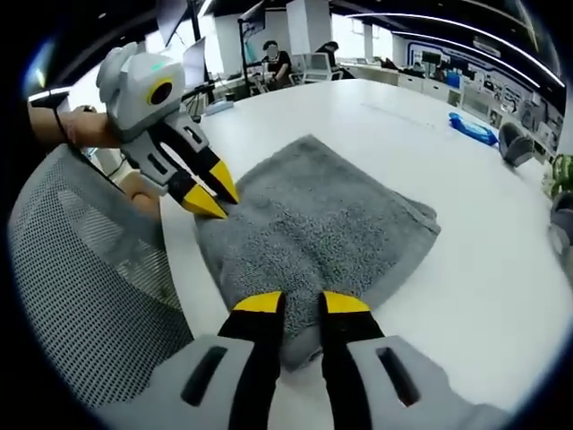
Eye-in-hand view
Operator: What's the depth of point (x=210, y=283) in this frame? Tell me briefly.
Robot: Its depth is about 0.151 meters.
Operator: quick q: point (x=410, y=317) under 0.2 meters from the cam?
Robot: Yes.
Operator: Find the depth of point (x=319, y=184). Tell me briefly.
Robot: I'd estimate 0.182 meters.
